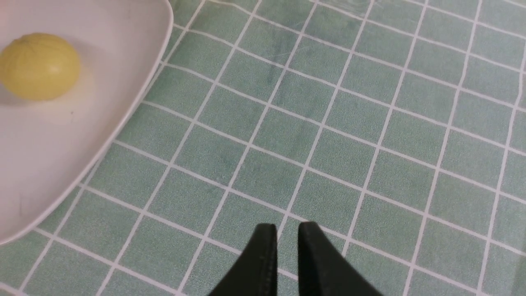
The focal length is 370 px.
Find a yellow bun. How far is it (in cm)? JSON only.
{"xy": [39, 66], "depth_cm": 27.2}
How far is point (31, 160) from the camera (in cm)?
28.6
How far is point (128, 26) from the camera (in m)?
0.33
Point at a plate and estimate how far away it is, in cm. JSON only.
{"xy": [49, 144], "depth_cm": 29.1}
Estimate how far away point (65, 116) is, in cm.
30.0
